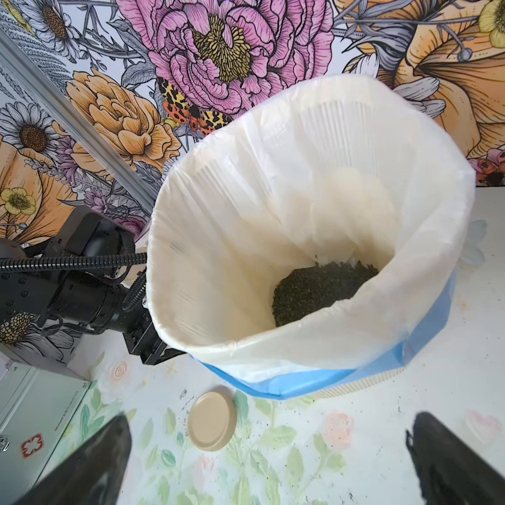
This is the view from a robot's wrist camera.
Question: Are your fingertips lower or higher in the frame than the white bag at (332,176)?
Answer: Lower

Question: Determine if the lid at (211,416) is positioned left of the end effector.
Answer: Yes

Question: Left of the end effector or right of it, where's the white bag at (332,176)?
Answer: Right

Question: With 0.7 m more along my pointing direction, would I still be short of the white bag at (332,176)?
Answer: No

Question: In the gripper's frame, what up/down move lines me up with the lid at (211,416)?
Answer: Down 32.8 cm

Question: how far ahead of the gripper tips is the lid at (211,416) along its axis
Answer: 24.8 cm

